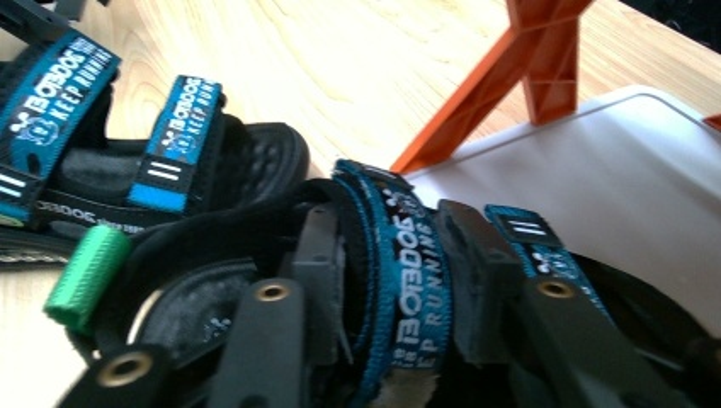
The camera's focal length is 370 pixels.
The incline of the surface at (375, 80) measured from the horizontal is 0 degrees.
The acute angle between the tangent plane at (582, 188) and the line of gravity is 88 degrees.
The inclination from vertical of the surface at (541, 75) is 2 degrees.
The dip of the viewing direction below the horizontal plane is 53 degrees.
